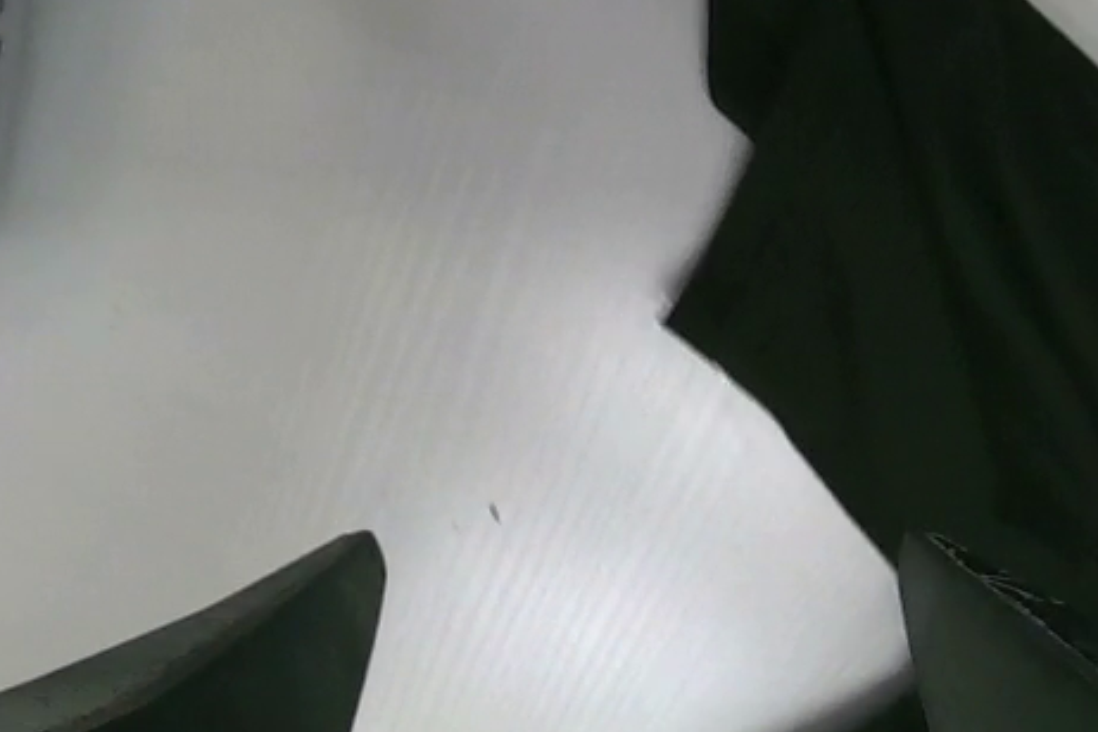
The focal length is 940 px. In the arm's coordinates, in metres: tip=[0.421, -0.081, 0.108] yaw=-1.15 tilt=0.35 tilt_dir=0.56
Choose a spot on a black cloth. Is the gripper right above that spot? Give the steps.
Black cloth: at (1035, 341)
Spot straight below the gripper: (661, 320)
Error right in the image ≈ 0.089 m
Error up in the image ≈ -0.002 m
Image right, in the arm's axes = (cos(yaw), sin(yaw)) = (cos(-1.15), sin(-1.15)) = (0.408, -0.913)
Image up, in the arm's axes = (-sin(yaw), cos(yaw)) = (0.913, 0.408)
Move = error right × image right + error up × image up = 0.089 × (0.408, -0.913) + (-0.002) × (0.913, 0.408) = (0.034, -0.082) m
Target = tip + move = (0.421, -0.081) + (0.034, -0.082) = (0.455, -0.163) m
Distance to move = √(0.034² + (-0.082)²) = 0.089 m
Lined up (within 0.02 m)? 0.089 ≥ 0.02, so no
